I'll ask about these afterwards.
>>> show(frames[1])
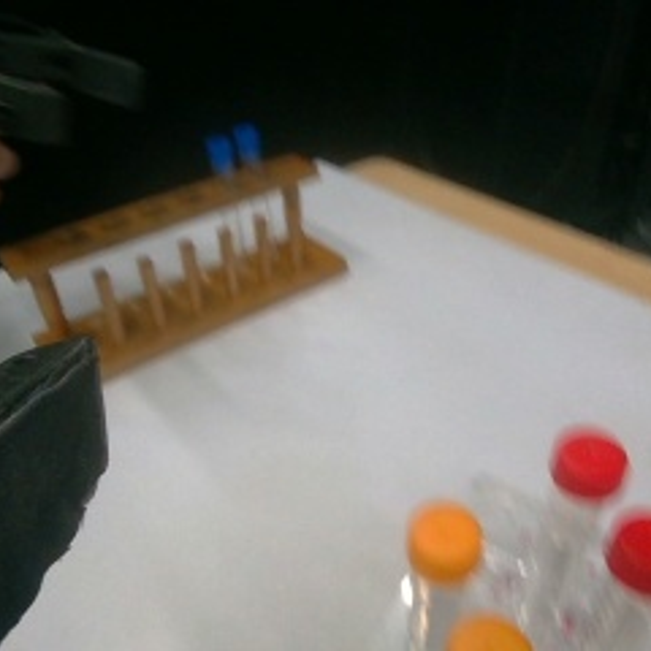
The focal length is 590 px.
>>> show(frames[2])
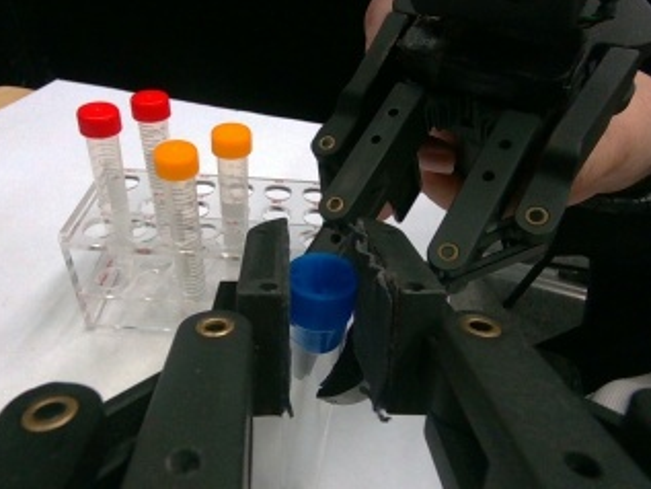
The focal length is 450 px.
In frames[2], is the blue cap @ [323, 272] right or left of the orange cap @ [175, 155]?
Right.
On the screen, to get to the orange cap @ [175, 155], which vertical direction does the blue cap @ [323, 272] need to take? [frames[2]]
Up.
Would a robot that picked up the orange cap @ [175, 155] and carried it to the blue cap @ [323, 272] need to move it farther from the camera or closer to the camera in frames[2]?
Closer.
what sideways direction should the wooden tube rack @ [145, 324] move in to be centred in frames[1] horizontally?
Right.
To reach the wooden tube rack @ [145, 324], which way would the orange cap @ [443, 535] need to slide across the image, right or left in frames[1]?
Left.
